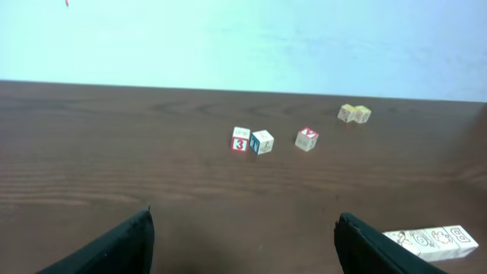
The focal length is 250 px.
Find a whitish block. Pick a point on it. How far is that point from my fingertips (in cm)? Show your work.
Where the fingertips would meet: pixel (242, 224), depth ≈ 9.5 cm
Whitish block: pixel (307, 138), depth ≈ 45.3 cm
Ahead = object depth - fingertip depth = 45.3 - 9.5 = 35.8 cm
Right of the fingertips ≈ 11.4 cm
Down from the fingertips ≈ -3.3 cm
Distance = √(ahead² + right² + down²) = √(35.8² + 11.4² + (-3.3)²) = 37.7 cm
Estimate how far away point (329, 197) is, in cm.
37.9
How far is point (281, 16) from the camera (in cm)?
54.8
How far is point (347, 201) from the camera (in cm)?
37.9
